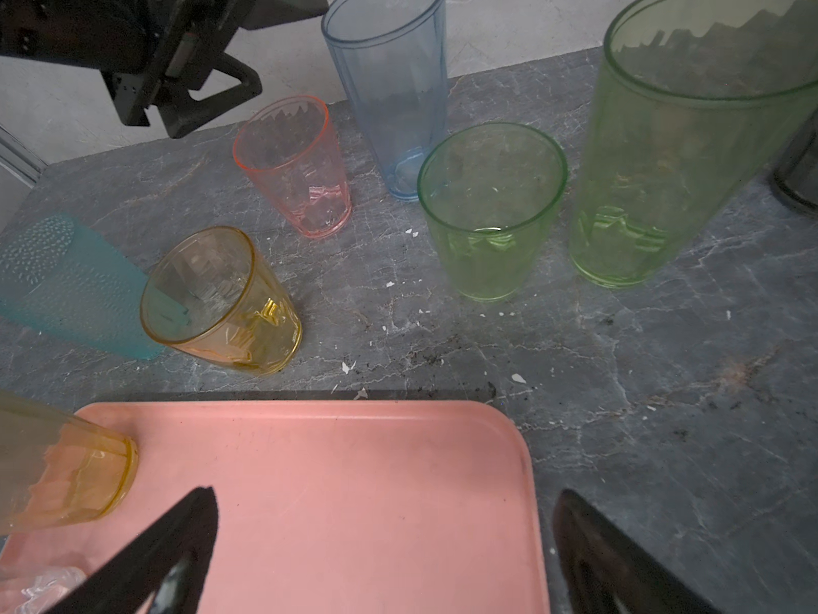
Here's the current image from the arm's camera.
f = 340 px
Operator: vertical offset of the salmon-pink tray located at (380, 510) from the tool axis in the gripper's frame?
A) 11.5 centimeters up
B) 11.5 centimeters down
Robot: B)
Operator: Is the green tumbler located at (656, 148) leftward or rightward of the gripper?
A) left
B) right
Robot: B)
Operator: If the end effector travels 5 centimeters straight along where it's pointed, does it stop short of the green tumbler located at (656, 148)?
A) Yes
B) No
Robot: A)
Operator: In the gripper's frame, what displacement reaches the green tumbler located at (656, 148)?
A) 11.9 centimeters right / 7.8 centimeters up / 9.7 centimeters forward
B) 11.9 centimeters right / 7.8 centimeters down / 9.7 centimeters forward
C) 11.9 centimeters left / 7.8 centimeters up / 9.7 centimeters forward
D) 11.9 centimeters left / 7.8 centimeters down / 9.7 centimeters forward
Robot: A)
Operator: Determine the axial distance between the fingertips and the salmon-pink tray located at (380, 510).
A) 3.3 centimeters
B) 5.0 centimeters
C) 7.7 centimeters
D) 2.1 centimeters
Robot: C)
